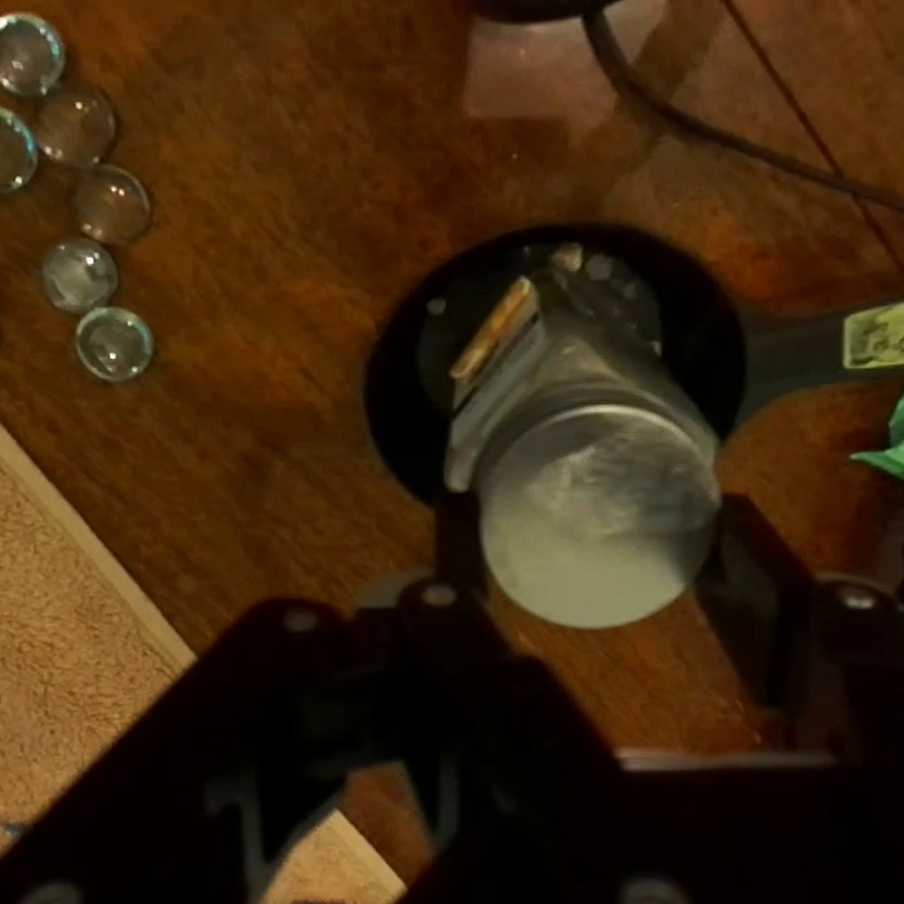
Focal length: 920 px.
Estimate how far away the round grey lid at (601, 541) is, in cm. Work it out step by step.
Real size ≈ 4.2 cm
Edge pixels: (590, 400), (609, 626)
Size in pixels = √((609 - 590)² + (626 - 400)²) = 227 px
Distance from the camera = focal length · real size / size in pixels = 920 · 4.2 / 227 = 17.0 cm
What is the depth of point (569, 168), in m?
0.242
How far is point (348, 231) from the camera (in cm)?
24.8
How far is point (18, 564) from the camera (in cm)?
28.3
